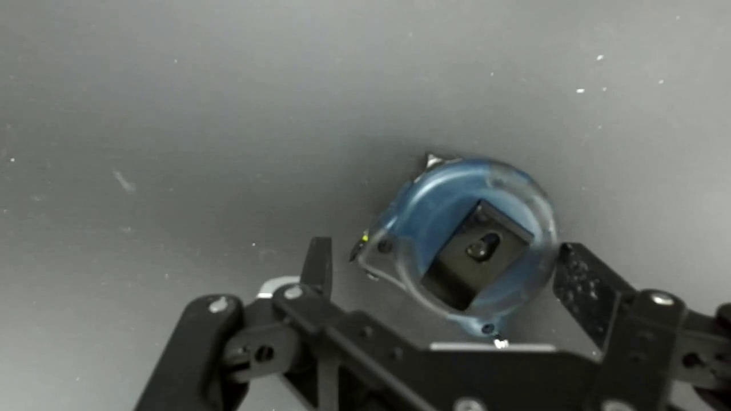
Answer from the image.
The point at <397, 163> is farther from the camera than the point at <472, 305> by 2.4 cm.
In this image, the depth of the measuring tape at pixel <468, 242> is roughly 14.0 cm.
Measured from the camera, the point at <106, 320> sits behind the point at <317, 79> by 3.5 cm.
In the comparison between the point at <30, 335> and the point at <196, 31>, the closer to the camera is the point at <196, 31>.
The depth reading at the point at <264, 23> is 16.5 cm.
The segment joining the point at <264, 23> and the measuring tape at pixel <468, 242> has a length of 11.5 cm.
